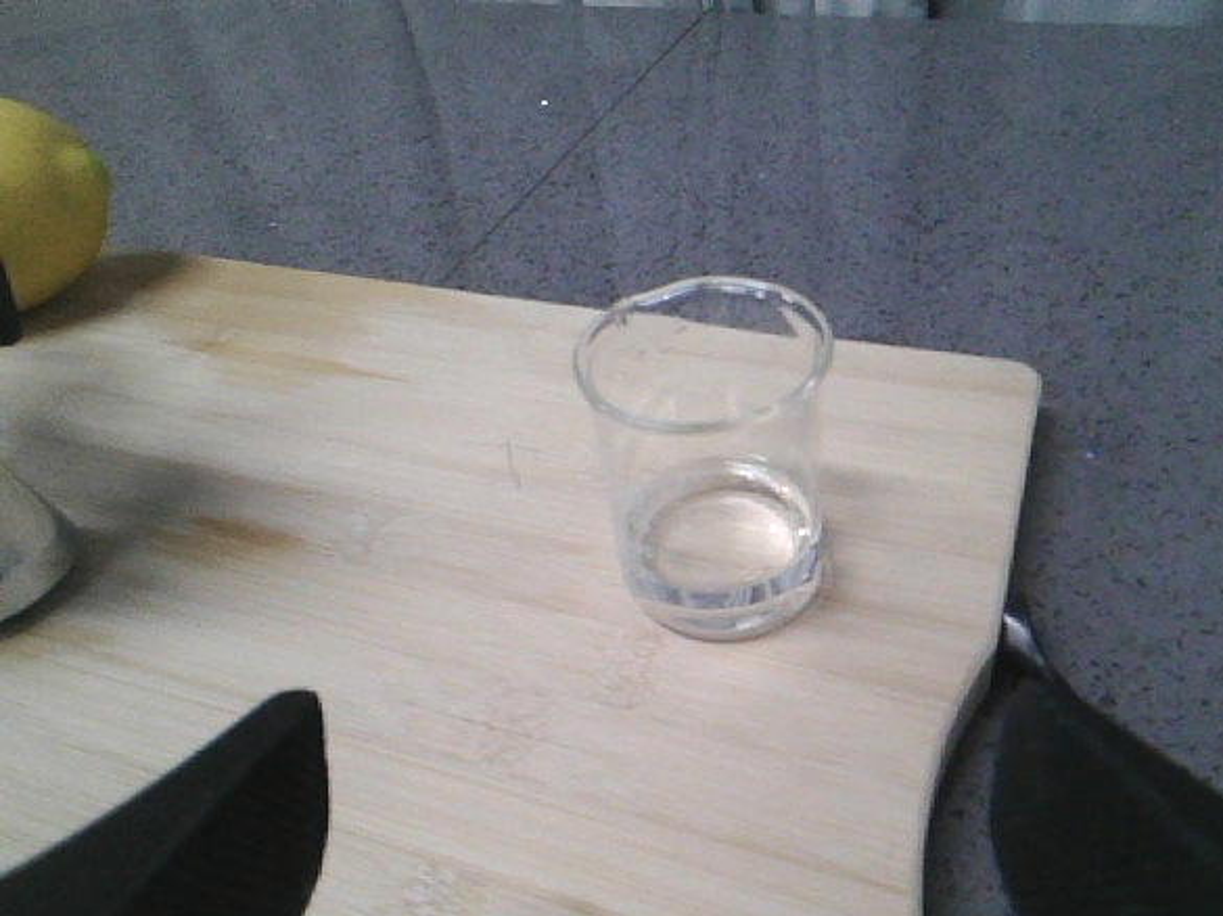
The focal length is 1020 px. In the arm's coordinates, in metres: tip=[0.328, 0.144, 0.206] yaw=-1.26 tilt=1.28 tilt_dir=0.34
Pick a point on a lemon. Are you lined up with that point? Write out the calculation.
Lemon: pixel (53, 178)
Spot straight below the gripper: below the picture
Offset right in the picture: about -0.187 m
Offset up in the picture: about 0.235 m
Picture right, in the arm's axes = (cos(yaw), sin(yaw)) = (cos(-1.26), sin(-1.26)) = (0.306, -0.952)
Picture up, in the arm's axes = (-sin(yaw), cos(yaw)) = (0.952, 0.306)
Move = offset right * picture right + offset up * picture up = -0.187 * (0.306, -0.952) + 0.235 * (0.952, 0.306) = (0.166, 0.250) m
Target = tip + move = (0.328, 0.144) + (0.166, 0.250) = (0.494, 0.394) m
Length of the move = sqrt(0.166^2 + 0.250^2) = 0.300 m
Lined up (within 0.02 m)? 0.300 >= 0.02, so no
